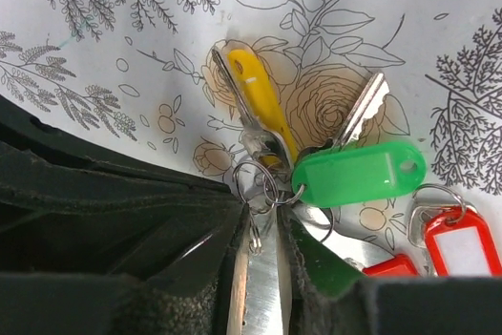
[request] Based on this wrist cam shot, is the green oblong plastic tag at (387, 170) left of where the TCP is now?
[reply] No
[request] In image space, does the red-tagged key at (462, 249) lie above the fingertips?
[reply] No.
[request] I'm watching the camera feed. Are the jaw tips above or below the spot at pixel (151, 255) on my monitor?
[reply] In the picture, the jaw tips are above the spot at pixel (151, 255).
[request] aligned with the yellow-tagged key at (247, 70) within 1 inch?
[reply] No
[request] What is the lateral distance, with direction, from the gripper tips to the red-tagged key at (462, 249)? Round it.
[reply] Estimate: 3 inches right.
